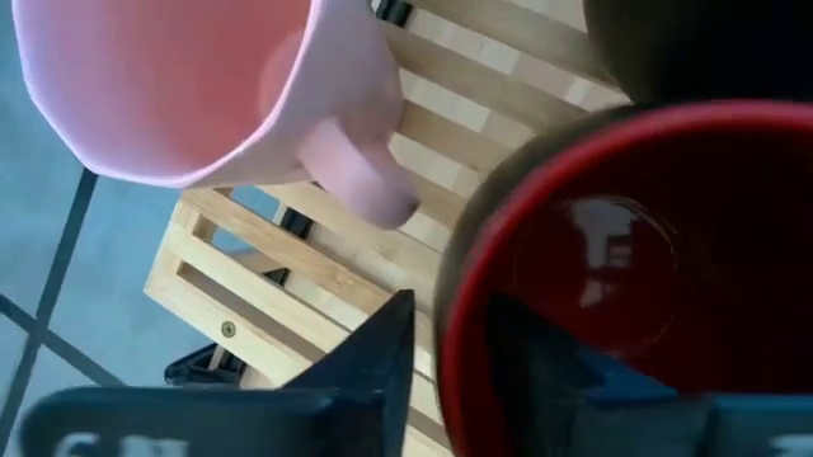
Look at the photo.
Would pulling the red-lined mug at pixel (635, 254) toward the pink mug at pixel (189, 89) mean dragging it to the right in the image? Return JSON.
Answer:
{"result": "no"}
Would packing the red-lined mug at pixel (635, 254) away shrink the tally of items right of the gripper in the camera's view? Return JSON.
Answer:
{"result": "yes"}
